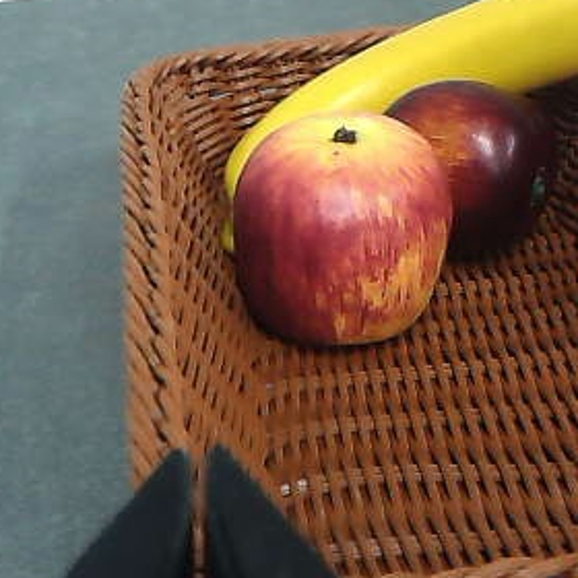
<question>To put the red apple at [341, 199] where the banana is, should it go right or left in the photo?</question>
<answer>right</answer>
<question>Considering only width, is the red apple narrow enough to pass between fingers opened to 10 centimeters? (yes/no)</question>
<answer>yes</answer>
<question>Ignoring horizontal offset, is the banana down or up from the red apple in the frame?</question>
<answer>up</answer>
